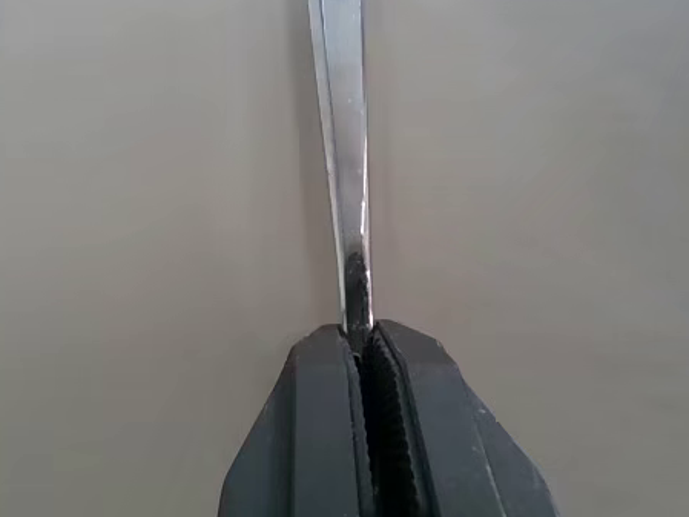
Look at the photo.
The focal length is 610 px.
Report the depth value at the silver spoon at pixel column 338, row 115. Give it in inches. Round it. 5 in.
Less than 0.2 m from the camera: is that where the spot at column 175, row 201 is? Yes.
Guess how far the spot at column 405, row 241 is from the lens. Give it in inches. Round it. 4 in.
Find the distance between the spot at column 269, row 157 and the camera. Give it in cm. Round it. 11 cm.
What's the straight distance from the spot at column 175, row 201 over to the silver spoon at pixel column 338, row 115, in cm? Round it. 3 cm.
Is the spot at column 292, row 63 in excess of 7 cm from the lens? Yes.
